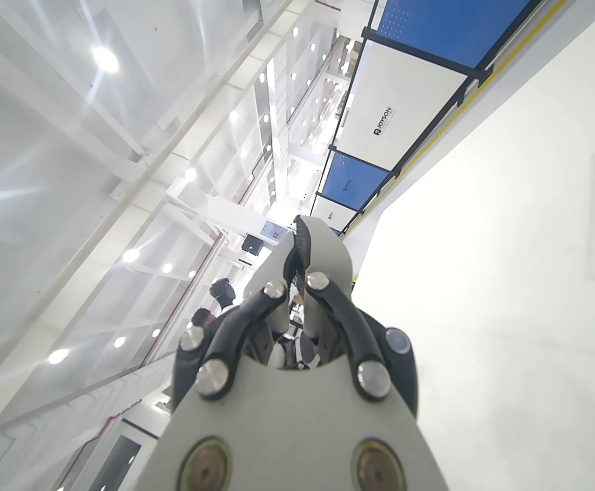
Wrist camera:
I need to know if the surface at <493, 443> is closer than 0.4 m to the camera.
A) No
B) Yes
B) Yes
Which is closer: the surface at <536, 288>, the surface at <192, 242>?
A) the surface at <192, 242>
B) the surface at <536, 288>
B) the surface at <536, 288>
The surface at <536, 288> to the surface at <120, 55>, how far?
A) 16.6 m
B) 3.7 m
C) 7.9 m
D) 1.8 m
B) 3.7 m
Distance between the surface at <493, 443> and the surface at <192, 242> please
A) 5.1 m
B) 8.8 m
A) 5.1 m
how much farther is the surface at <253, 34> compared to the surface at <546, 274>
A) 0.5 m
B) 0.9 m
C) 1.8 m
D) 3.7 m
D) 3.7 m
